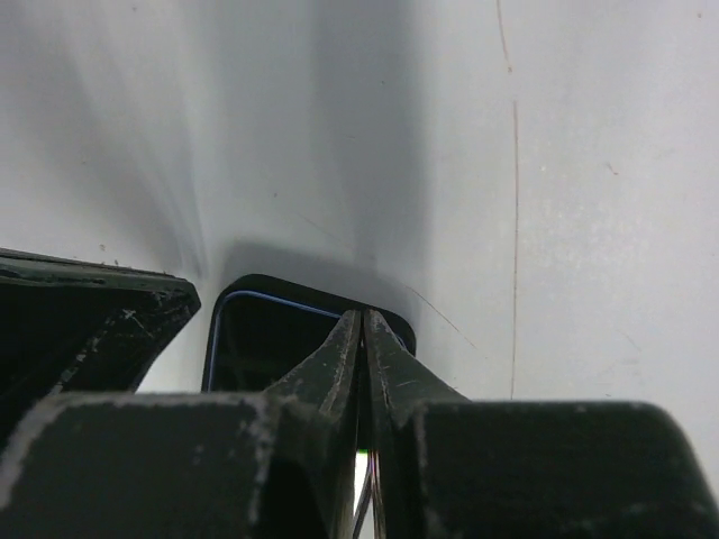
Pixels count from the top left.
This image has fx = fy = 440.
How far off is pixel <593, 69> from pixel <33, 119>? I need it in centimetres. Somewhere around 18.7 centimetres.
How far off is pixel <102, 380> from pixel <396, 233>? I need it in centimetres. Somewhere around 10.1 centimetres.
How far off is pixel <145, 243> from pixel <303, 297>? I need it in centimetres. Somewhere around 6.6 centimetres.
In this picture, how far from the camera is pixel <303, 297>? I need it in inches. 6.2 inches from the camera.
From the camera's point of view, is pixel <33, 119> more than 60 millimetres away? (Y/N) Y
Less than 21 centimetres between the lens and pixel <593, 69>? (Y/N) Y
